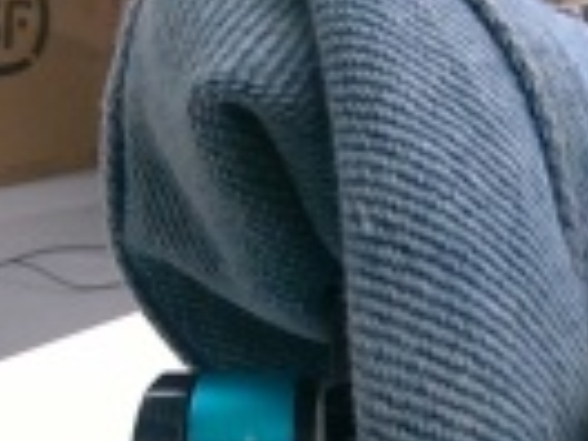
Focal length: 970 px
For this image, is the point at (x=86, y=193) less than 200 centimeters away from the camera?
No.

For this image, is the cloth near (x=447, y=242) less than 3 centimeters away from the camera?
No.

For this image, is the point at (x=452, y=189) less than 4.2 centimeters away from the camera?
No.

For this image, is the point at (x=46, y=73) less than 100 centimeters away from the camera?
No.

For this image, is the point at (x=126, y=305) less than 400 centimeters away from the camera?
Yes.

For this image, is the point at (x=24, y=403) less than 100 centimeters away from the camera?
Yes.

